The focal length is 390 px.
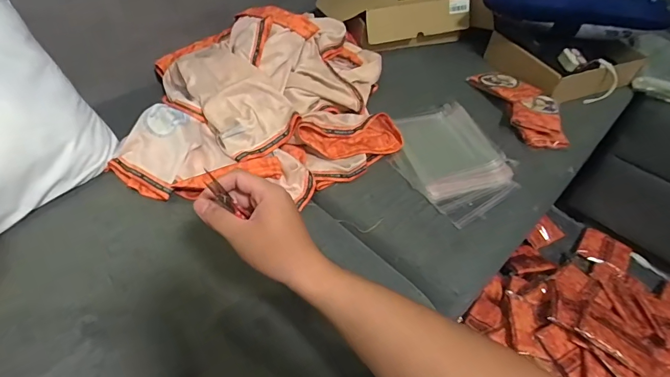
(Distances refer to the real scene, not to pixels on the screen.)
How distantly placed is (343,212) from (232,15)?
0.505 meters

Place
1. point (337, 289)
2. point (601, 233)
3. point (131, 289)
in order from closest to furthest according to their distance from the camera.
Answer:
point (337, 289)
point (131, 289)
point (601, 233)

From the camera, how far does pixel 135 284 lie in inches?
19.53

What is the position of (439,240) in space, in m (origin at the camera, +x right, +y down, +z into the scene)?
(0.157, 0.078, 0.587)

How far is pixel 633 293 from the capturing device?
92.0 centimetres

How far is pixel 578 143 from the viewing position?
3.225 ft

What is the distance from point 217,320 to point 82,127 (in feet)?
1.193

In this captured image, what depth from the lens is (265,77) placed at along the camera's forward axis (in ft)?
2.244

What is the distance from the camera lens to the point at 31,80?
21.13 inches

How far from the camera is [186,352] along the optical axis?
17.73 inches

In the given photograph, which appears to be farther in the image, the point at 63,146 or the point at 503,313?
the point at 503,313

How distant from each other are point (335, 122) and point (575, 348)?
24.11 inches

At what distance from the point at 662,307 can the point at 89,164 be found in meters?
1.175

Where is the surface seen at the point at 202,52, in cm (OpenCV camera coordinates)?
(-25.4, -26.1, 75.2)

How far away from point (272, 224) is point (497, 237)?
42.2cm

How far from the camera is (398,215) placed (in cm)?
61.0

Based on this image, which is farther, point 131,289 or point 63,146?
point 63,146

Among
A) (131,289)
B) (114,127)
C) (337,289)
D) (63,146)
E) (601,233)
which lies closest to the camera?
(337,289)

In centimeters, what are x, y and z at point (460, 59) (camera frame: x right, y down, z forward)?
(32.8, -33.6, 102.1)

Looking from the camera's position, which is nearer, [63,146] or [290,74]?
[63,146]

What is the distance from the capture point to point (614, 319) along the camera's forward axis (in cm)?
76.7

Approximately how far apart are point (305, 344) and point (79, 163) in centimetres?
42.5

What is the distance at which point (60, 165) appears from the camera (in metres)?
0.559
